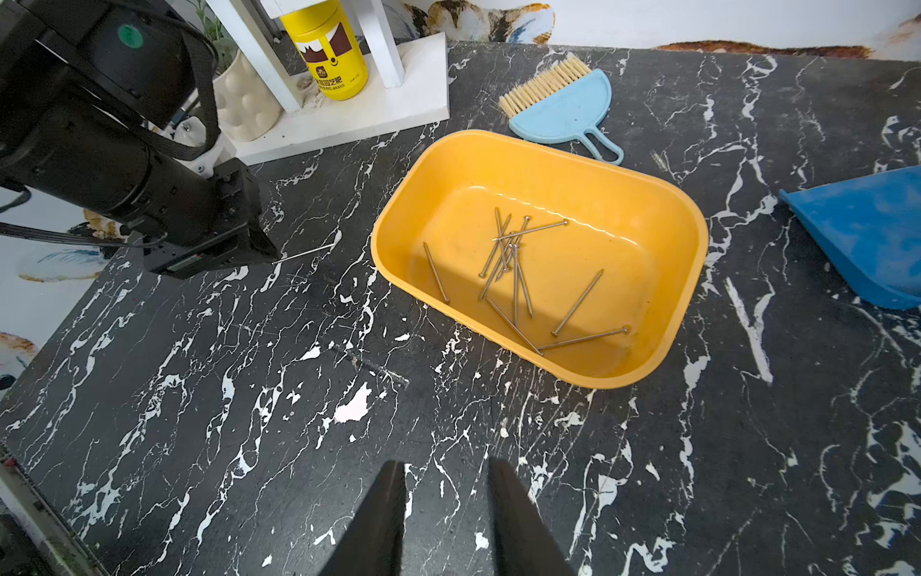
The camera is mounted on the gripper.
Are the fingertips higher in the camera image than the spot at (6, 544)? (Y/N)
Y
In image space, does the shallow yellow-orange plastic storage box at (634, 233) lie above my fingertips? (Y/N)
Y
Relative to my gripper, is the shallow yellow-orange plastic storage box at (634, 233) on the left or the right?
right
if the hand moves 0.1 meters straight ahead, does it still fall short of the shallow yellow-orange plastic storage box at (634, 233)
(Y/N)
Y
